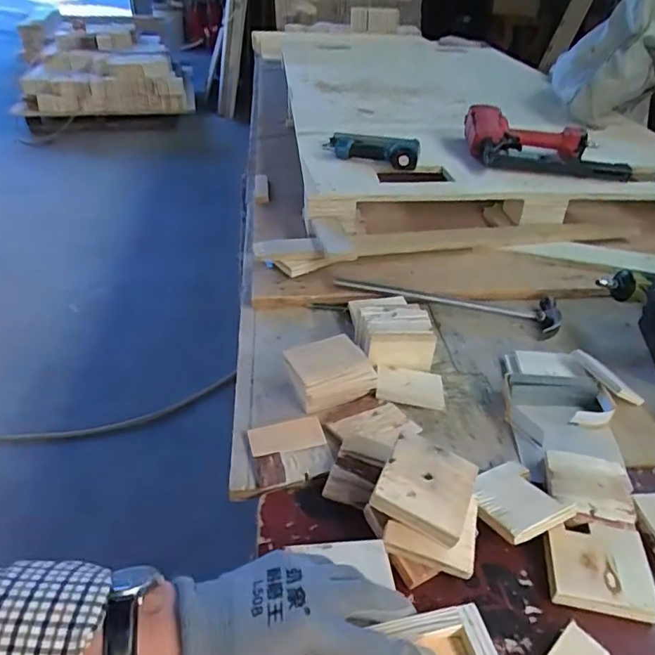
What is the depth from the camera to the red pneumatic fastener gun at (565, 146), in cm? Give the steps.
Opposite edges: (464, 130), (633, 172)
Actual size across the line of sight ≈ 37.4 cm
Size in the image = sqrt((633 - 464)^2 + (172 - 130)^2) = 174 px
Focal length ≈ 540 px
Depth = focal length * actual size / size in the image = 540 * 37.4 / 174 = 116.1 cm
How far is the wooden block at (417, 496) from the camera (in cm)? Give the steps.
Opposite edges: (384, 466), (468, 509)
Actual size across the line of sight ≈ 9.2 cm
Size in the image = sqrt((468 - 384)^2 + (509 - 466)^2) = 94 px
Depth = focal length * actual size / size in the image = 540 * 9.2 / 94 = 52.9 cm
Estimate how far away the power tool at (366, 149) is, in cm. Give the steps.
Opposite edges: (323, 145), (419, 154)
Actual size across the line of sight ≈ 20.1 cm
Size in the image = sqrt((419 - 323)^2 + (154 - 145)^2) = 96 px
Depth = focal length * actual size / size in the image = 540 * 20.1 / 96 = 113.1 cm
